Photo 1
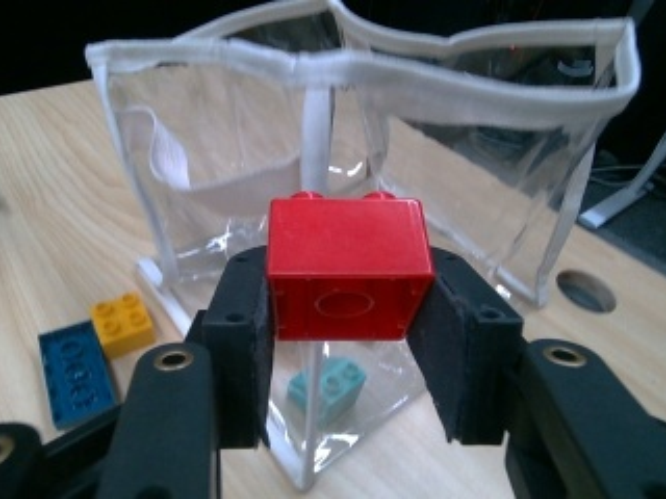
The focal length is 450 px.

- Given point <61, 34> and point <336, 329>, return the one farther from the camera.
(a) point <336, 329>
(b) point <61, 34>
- b
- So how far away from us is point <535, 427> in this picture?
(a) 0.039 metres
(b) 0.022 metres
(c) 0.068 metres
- c
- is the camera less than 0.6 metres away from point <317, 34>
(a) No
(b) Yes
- b
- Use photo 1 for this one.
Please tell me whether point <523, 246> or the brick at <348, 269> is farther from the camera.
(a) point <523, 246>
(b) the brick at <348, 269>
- a
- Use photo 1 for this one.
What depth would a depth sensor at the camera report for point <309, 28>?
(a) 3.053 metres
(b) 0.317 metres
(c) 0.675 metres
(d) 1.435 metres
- b
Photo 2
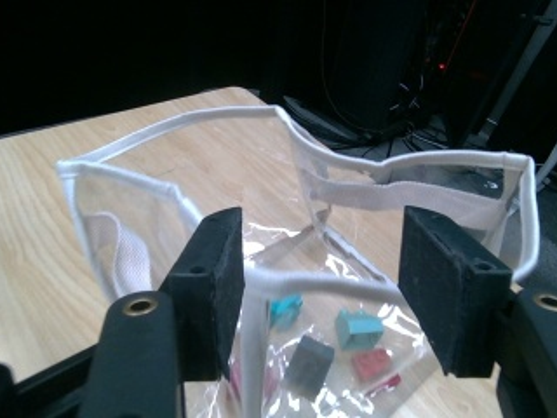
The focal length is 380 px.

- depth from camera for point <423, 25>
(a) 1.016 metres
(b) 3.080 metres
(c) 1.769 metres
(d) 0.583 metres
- c
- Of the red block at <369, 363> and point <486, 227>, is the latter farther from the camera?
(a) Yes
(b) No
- b
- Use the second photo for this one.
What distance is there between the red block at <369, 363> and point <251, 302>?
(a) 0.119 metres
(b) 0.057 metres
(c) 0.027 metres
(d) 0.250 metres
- d
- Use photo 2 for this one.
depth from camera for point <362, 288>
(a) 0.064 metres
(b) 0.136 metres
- b
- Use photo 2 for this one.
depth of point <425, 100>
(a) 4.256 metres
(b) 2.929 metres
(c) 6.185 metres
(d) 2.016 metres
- d
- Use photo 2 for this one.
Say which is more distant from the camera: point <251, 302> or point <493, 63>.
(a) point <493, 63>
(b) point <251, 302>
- a
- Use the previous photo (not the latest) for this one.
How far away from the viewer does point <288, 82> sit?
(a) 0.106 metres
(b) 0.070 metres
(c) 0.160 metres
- c
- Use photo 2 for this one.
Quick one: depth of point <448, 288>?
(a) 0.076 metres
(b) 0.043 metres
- a
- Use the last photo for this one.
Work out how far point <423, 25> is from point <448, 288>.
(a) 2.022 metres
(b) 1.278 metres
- a
